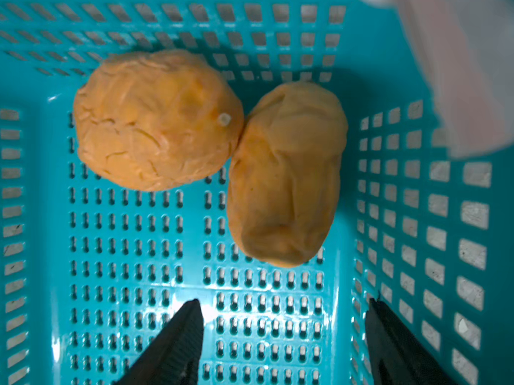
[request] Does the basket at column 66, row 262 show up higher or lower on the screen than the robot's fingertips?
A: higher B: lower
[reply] A
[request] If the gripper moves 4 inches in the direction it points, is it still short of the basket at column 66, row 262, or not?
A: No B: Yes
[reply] A
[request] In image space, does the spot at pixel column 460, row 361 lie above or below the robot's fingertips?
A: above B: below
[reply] B
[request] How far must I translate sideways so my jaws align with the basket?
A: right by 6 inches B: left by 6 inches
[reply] B
